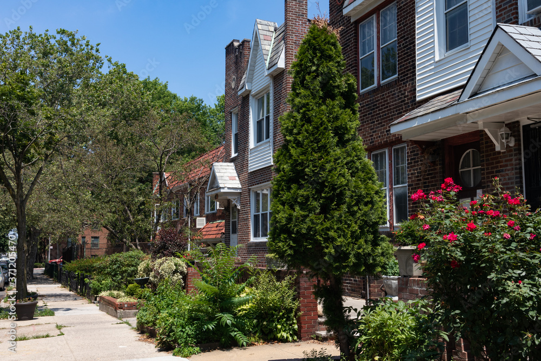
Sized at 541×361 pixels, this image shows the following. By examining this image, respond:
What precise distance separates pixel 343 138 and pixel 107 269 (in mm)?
14212

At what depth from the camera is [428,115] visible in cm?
920

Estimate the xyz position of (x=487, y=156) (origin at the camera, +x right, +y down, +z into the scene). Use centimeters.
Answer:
(412, -45, 904)

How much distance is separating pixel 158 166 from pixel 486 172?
684 inches

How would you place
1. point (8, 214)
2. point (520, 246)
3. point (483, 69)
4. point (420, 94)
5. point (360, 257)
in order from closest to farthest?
point (520, 246)
point (360, 257)
point (483, 69)
point (420, 94)
point (8, 214)

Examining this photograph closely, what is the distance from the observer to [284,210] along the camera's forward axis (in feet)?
21.8

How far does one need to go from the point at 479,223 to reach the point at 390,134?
23.9 ft

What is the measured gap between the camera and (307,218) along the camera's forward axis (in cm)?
644

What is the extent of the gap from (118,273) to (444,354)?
14805 millimetres

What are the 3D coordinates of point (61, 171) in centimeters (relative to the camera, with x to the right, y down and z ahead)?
(-1064, -44, 2425)

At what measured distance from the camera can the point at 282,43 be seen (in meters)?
16.9

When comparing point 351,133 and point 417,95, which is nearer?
point 351,133

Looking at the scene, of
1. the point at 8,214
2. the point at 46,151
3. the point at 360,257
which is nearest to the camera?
the point at 360,257

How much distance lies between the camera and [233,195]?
19562 mm

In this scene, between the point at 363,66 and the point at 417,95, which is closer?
the point at 417,95

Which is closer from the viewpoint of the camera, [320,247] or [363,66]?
[320,247]

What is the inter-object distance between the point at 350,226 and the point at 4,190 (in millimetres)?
23408

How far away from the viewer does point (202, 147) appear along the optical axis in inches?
939

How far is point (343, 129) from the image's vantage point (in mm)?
6797

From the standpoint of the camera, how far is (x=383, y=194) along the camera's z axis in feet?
22.3

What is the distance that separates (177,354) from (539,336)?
6.12 m

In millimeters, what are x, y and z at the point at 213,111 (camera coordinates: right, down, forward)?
(-6595, -8015, 55469)

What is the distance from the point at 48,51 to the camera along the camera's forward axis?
25828 mm
